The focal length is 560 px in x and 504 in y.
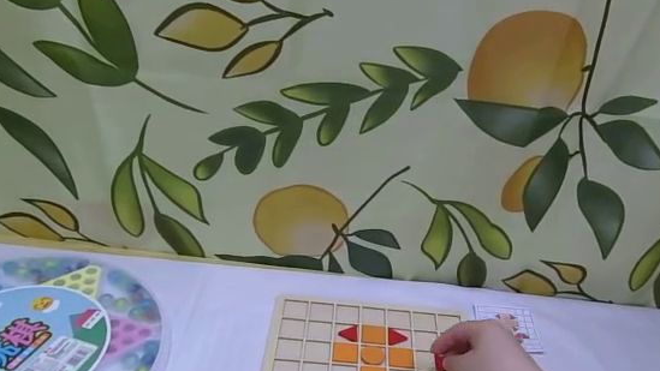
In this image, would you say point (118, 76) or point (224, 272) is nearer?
point (118, 76)

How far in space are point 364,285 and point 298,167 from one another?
189mm

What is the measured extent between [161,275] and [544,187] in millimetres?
444

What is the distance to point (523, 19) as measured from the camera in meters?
0.462

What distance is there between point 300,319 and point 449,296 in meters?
0.187

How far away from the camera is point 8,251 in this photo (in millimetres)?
669

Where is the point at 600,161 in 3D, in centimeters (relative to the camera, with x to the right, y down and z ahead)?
(27.6, -2.7, 55.7)

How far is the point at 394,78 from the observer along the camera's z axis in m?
0.519

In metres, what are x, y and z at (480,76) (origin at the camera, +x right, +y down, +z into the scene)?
(0.137, -0.109, 0.507)

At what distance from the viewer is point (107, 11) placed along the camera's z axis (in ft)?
1.631

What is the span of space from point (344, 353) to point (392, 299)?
0.346 feet

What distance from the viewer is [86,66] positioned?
53.7cm

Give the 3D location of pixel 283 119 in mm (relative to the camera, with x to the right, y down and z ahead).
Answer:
(-45, -72, 559)

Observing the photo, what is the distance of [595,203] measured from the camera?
23.13 inches

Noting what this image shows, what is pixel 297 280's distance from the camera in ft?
2.196

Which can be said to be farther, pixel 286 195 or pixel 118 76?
pixel 286 195

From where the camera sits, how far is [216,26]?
49.9cm

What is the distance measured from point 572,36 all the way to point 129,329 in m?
0.520

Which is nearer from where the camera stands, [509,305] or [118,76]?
[118,76]

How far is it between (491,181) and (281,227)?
0.811ft

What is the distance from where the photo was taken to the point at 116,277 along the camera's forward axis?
0.642m
